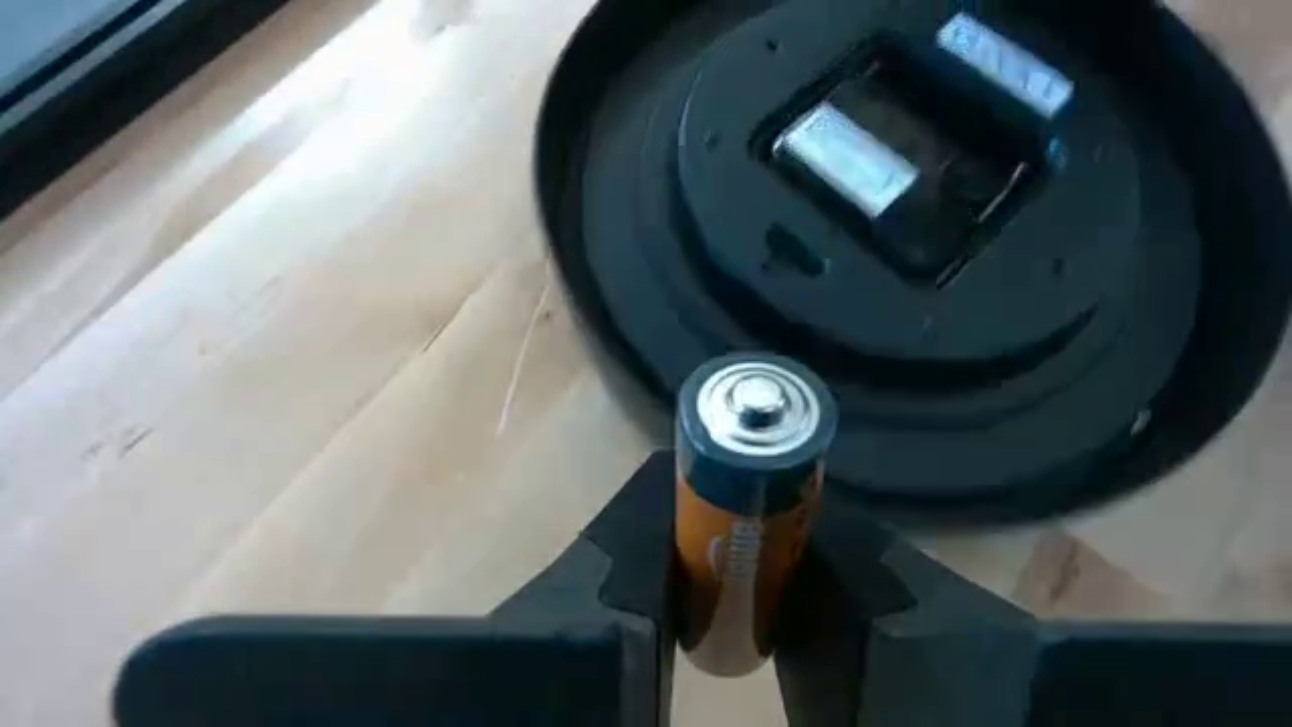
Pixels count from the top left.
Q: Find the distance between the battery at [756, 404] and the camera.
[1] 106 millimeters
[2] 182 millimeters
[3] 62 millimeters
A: [3]
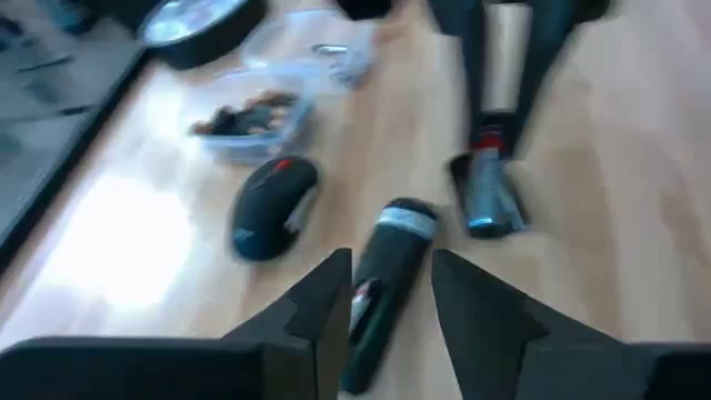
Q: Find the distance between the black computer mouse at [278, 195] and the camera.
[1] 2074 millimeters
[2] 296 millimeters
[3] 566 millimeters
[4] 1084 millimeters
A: [2]
